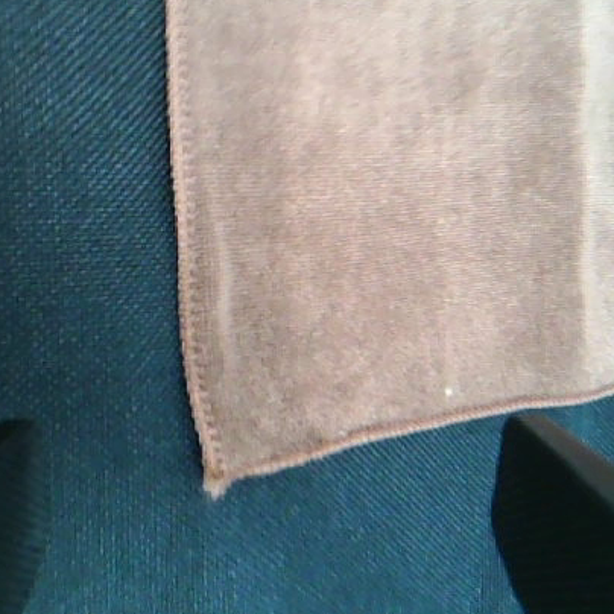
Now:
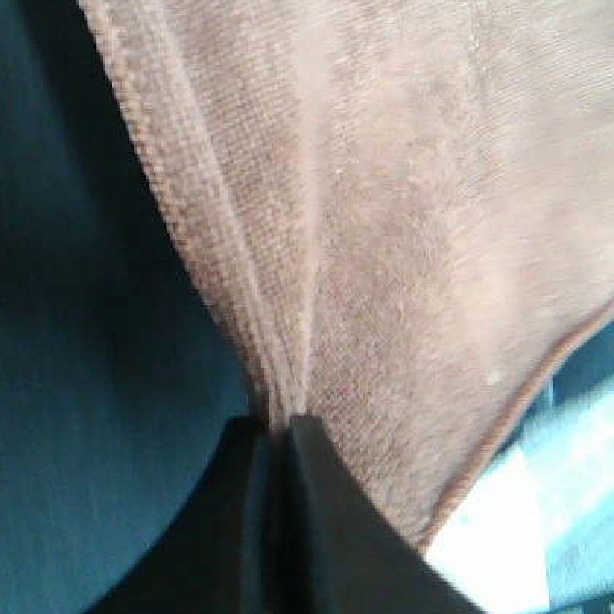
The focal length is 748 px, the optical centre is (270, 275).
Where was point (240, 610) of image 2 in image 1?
on the gripper
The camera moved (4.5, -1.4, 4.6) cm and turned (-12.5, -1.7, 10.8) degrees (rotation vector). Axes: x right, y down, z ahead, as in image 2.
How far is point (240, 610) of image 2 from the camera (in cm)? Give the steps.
In image 1: it moves with the camera, so can't triangulate
Depth ≈ 6.8 cm
